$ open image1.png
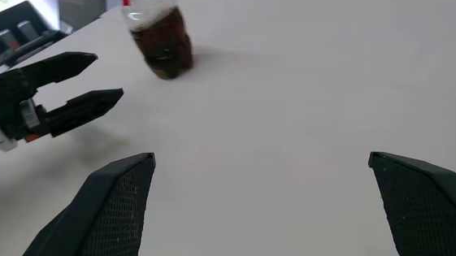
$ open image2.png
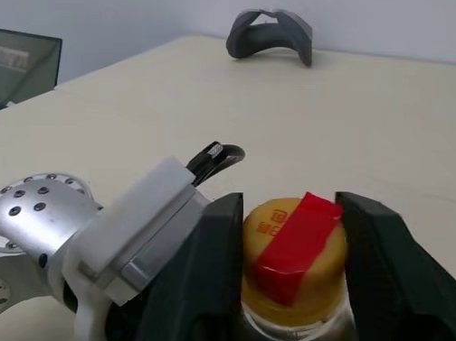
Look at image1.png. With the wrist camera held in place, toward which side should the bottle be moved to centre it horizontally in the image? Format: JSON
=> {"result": "right"}
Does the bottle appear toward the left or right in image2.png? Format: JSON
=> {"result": "right"}
